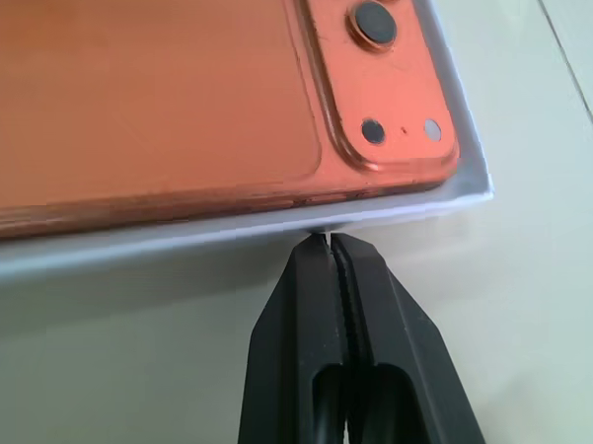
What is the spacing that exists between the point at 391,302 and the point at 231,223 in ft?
0.12

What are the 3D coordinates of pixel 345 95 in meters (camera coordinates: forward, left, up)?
(0.093, -0.012, 0.030)

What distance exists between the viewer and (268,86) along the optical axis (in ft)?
0.29

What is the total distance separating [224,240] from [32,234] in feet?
0.11

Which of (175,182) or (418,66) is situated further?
(418,66)

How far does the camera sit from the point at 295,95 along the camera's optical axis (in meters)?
0.09

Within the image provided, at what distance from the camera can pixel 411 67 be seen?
104 mm

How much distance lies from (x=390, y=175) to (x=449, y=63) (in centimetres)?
5.2

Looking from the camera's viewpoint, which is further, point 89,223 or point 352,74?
point 352,74

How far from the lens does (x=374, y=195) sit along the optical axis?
97 millimetres

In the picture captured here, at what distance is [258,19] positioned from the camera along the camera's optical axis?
0.09 metres

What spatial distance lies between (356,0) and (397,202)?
0.06 m

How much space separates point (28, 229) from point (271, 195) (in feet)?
0.14

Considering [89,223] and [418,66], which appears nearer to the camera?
[89,223]

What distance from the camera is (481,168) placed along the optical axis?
12.3cm

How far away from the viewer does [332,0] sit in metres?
0.10

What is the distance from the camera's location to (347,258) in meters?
0.08

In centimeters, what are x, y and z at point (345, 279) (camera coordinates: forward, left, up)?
(7.3, -0.9, -1.1)

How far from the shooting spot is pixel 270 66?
0.09 meters

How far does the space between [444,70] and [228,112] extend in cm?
7.4

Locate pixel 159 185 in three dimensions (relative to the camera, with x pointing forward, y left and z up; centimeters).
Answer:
(7.1, 2.5, 0.7)
